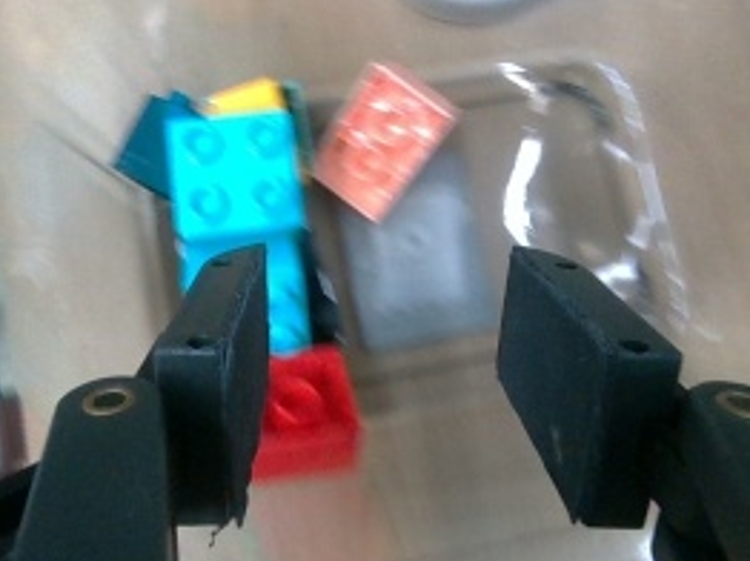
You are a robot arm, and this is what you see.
Query: Estimate the distance between the camera and the cyan brick at (239, 176). Round it. Say it as you would aloud.
Result: Eighteen centimetres
Query: How wide should I open the fingers to get around the salmon brick at (385, 141)? Round it. Say it as you would aloud.
Result: Three centimetres
Query: Pick the farther one: the salmon brick at (385, 141) or the red brick at (304, 413).
Result: The salmon brick
Query: What is the real-world size of the salmon brick at (385, 141) at its longest? Round it. Say it as you would aloud.
Result: Five centimetres
